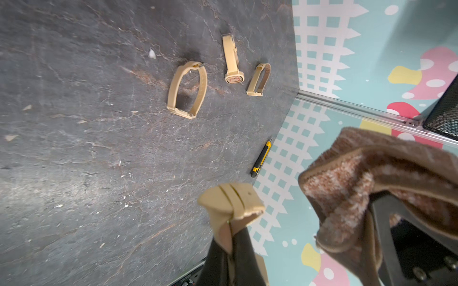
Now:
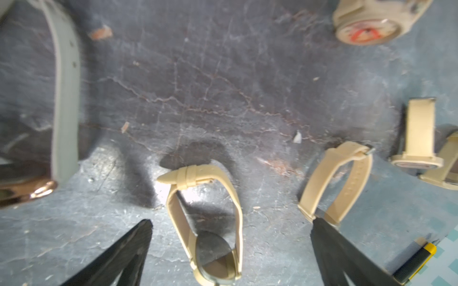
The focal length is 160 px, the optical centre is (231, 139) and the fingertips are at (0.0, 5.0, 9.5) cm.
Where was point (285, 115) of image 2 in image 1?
[135, 33]
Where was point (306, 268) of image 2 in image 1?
[193, 164]
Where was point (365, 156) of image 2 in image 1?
[199, 67]
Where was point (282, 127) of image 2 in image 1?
[136, 42]
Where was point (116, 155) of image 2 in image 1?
out of view
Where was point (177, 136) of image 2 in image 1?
[30, 36]
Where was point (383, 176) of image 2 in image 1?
[225, 91]
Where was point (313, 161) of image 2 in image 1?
[171, 74]
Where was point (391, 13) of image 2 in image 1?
out of view
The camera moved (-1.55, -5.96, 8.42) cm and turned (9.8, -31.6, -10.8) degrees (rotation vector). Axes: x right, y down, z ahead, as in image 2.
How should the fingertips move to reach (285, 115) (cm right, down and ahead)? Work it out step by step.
In image 1: (135, 33)
Lens distortion: small, but non-square pixels can throw off triangulation
Depth by eye ≈ 11.3 cm
Right of the camera = (x - centre x) × depth / focal length = (285 - 231) × 11.3 / 160 = 3.8 cm
Down from the camera = (y - centre y) × depth / focal length = (115 - 139) × 11.3 / 160 = -1.7 cm
Offset = (right, down, depth) - fingertips = (3.8, -1.7, 11.3) - (0.0, 5.0, 9.5) = (3.8, -6.7, 1.8) cm
Would the fingertips close on that exact spot? no
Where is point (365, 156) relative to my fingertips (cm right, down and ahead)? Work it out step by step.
In image 1: (199, 67)
Lens distortion: small
Without the rotation = (199, 67) rotated by (-9.8, 31.6, 10.8) degrees = (301, 99)
Parallax in x = 301 - 365 = -64 px
Pixels from centre = 301 - 231 = 70 px
Depth = (focal length × move right - pixels from centre × move ahead) / parallax = (160 × (-1.55) - 70 × 8.42) / (-64) = (-248 - 589.4) / (-64) = -837.4 / (-64) = 13.1 cm
Right of the camera = (x - centre x) × depth / focal length = (365 - 231) × 13.1 / 160 = 11.0 cm
Down from the camera = (y - centre y) × depth / focal length = (156 - 139) × 13.1 / 160 = 1.4 cm
Offset = (right, down, depth) - fingertips = (11.0, 1.4, 13.1) - (0.0, 5.0, 9.5) = (11.0, -3.6, 3.6) cm
Would the fingertips close on that exact spot? no
